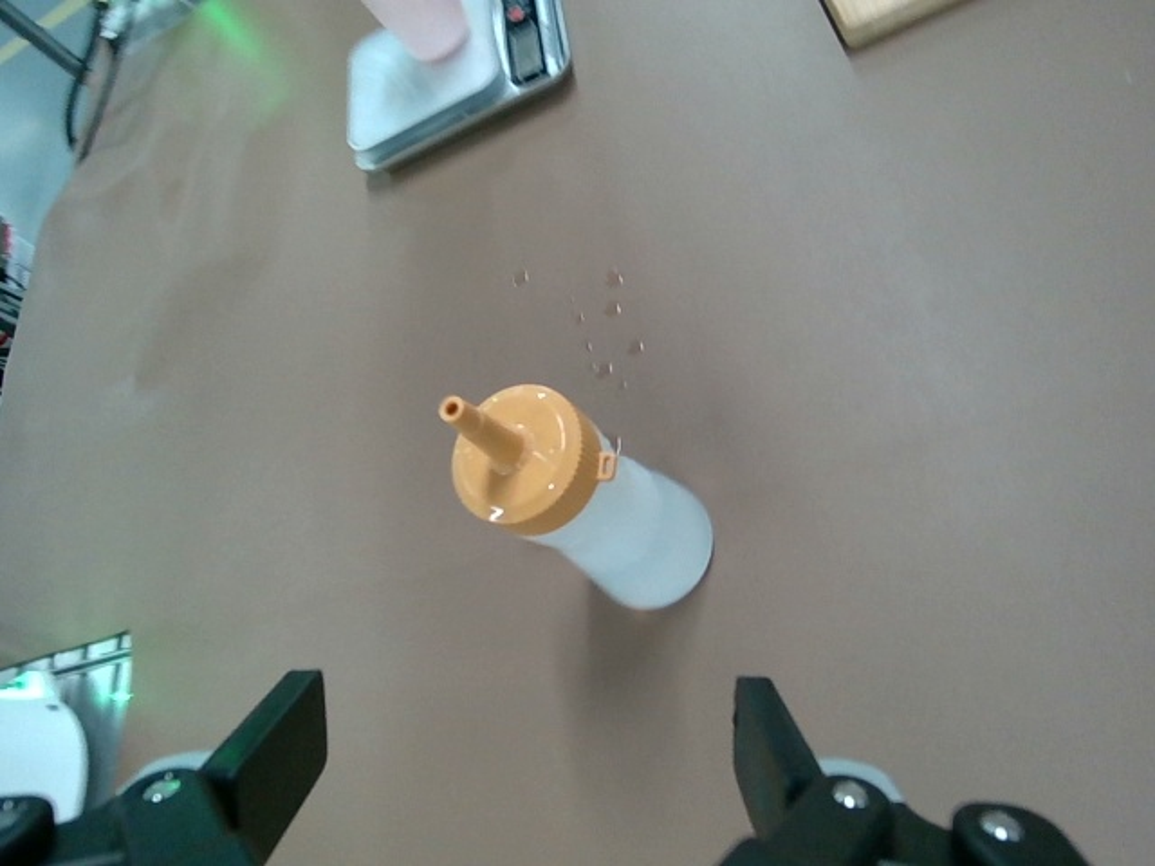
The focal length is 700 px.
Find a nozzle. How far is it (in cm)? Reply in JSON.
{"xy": [495, 437], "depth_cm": 23.1}
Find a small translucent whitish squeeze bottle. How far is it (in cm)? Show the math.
Pixel: (538, 473)
Endpoints: (534, 540), (607, 442)
Size in the image = √((607 - 534)² + (540 - 442)²) = 122 px
Physical size ≈ 4.5 cm
Depth = focal length · physical size / size in the image = 700 · 4.5 / 122 = 25.8 cm
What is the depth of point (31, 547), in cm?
62.9
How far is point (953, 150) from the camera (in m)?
0.396
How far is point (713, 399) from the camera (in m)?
0.401
